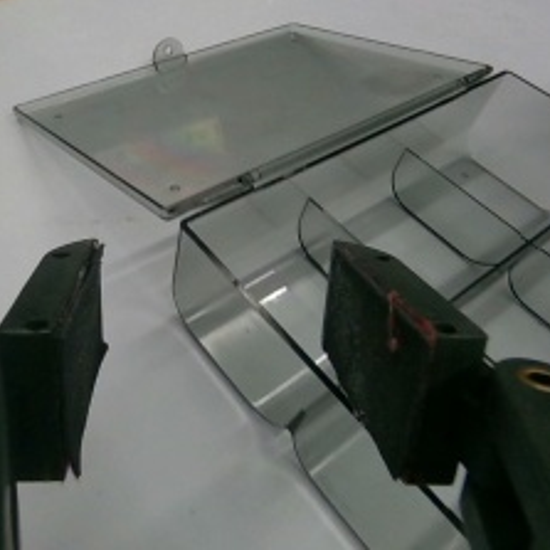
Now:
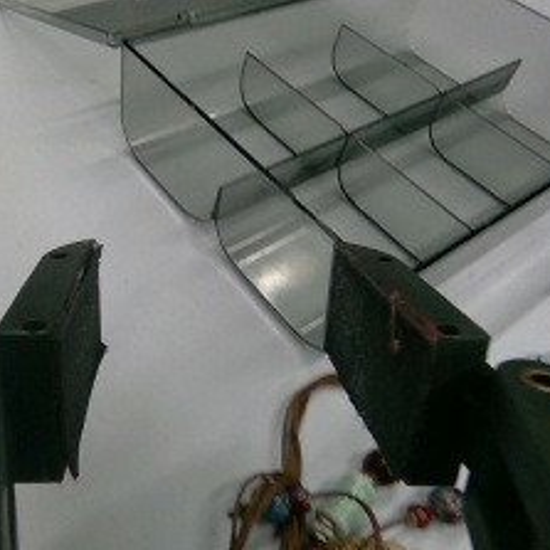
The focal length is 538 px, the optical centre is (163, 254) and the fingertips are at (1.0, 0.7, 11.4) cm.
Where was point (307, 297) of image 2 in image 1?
out of view
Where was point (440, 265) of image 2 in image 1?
out of view
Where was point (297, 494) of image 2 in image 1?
out of view
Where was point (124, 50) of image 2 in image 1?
[181, 233]
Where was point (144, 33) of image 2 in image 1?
[204, 209]
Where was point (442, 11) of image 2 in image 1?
[511, 121]
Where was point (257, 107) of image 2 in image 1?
[312, 245]
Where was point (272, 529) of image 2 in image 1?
out of view
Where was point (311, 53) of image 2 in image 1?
[371, 178]
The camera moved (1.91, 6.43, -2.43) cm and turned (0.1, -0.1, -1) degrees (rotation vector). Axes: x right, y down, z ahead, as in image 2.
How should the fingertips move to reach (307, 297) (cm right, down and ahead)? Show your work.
Match in image 1: out of view, so can't triangulate
Estimated depth ≈ 15.7 cm
Right of the camera = (x − centre x) × depth / focal length = (307 − 163) × 15.7 / 538 = 4.2 cm
Down from the camera = (y − centre y) × depth / focal length = (297 − 254) × 15.7 / 538 = 1.3 cm
Offset = (right, down, depth) − fingertips = (4.2, 1.3, 15.7) − (1.0, 0.7, 11.4) = (3.2, 0.6, 4.3) cm
Would closing now pinch that exact spot? no
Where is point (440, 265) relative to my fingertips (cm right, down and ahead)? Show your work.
Match in image 1: out of view, so can't triangulate
Estimated depth ≈ 14.1 cm
Right of the camera = (x − centre x) × depth / focal length = (440 − 163) × 14.1 / 538 = 7.3 cm
Down from the camera = (y − centre y) × depth / focal length = (265 − 254) × 14.1 / 538 = 0.3 cm
Offset = (right, down, depth) − fingertips = (7.3, 0.3, 14.1) − (1.0, 0.7, 11.4) = (6.3, -0.4, 2.7) cm
Would closing now pinch that exact spot? no
